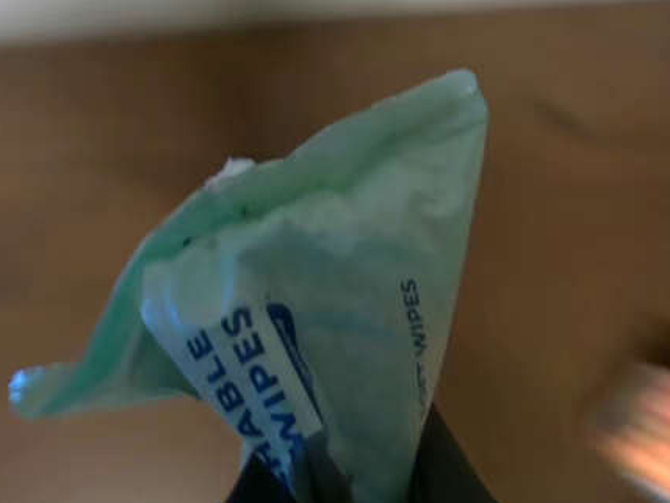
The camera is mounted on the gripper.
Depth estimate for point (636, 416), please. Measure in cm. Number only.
24.7

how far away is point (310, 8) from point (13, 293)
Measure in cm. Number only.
19.4

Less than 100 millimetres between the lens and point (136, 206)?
no

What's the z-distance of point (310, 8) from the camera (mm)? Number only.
262

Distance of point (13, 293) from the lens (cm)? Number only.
21.1

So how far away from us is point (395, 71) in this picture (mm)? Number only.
271

